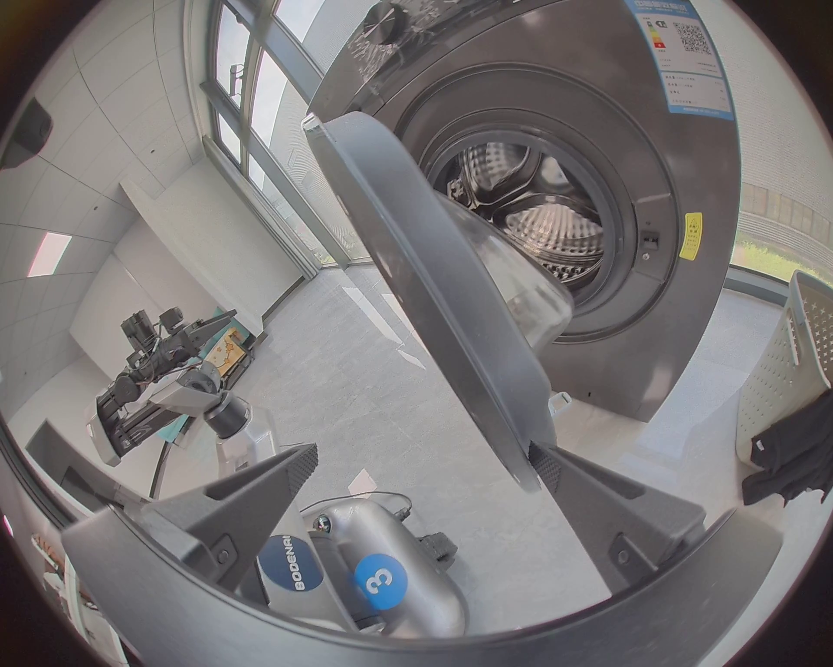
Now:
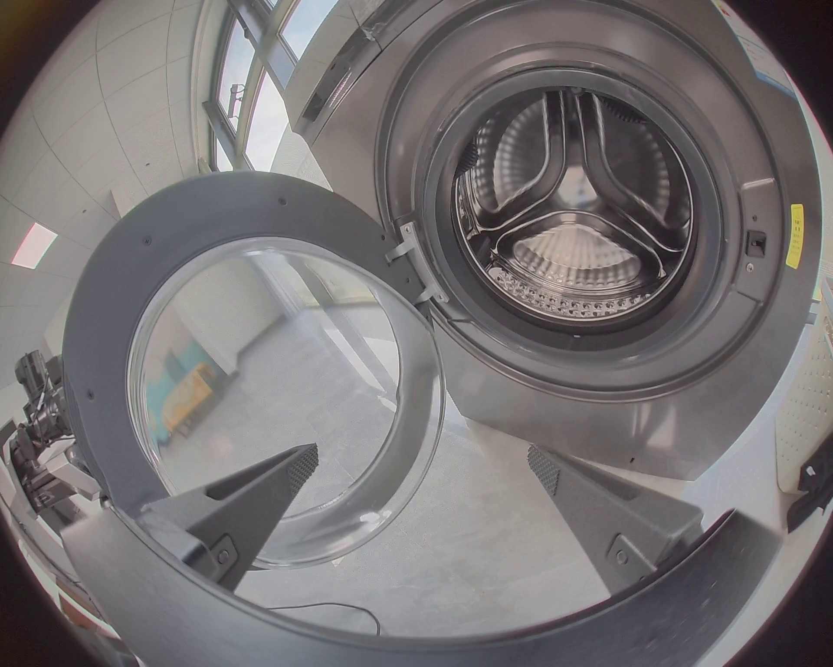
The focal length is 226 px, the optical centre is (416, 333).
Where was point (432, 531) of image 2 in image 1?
[438, 442]
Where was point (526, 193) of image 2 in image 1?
[514, 174]
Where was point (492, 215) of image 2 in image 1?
[487, 192]
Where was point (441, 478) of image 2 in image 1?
[446, 403]
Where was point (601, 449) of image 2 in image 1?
[563, 382]
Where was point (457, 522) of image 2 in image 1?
[457, 435]
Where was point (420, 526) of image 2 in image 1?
[430, 439]
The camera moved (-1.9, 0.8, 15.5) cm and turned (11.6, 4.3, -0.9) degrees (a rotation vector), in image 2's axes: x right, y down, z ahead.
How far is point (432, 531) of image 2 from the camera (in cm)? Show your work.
In image 1: (438, 442)
Lens distortion: too large to triangulate
Depth ≈ 40.0 cm
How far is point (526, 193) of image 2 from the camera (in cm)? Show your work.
In image 1: (514, 174)
Lens distortion: too large to triangulate
Depth ≈ 40.0 cm
